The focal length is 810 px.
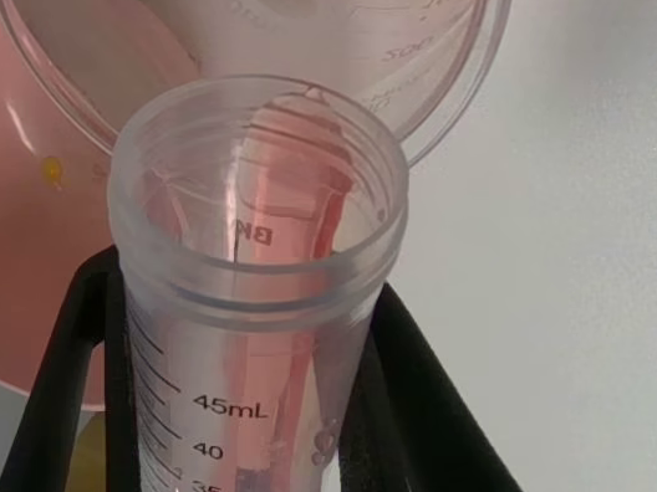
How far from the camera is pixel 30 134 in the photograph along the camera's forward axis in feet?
0.913

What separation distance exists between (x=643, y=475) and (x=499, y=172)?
0.125 metres

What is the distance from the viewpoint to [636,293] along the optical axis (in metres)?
0.251

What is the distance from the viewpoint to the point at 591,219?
9.50 inches

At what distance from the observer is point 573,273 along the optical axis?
255 mm

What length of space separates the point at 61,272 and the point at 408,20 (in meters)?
0.152

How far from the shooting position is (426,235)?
265mm

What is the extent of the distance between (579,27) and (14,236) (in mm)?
197

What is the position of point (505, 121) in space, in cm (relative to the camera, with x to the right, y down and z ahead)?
(4.6, -3.3, 23.2)

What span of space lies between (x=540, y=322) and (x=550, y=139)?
65 millimetres

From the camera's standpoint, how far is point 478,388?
0.976 ft

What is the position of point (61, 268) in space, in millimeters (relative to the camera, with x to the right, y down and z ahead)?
(-99, 8, 288)

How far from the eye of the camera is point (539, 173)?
23.8 cm

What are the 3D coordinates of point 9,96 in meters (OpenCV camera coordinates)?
(-0.110, -0.052, 0.266)

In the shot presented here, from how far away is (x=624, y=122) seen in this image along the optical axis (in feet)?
0.728

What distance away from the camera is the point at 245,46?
24.2cm
